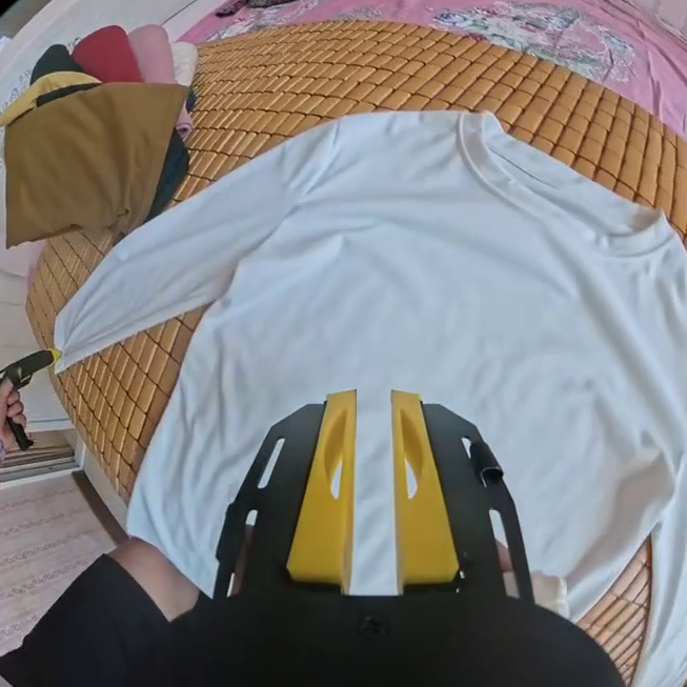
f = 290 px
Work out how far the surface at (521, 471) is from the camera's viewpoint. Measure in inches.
6.8
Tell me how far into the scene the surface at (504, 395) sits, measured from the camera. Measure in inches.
7.4
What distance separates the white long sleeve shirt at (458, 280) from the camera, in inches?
8.3
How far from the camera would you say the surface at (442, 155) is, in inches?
9.0
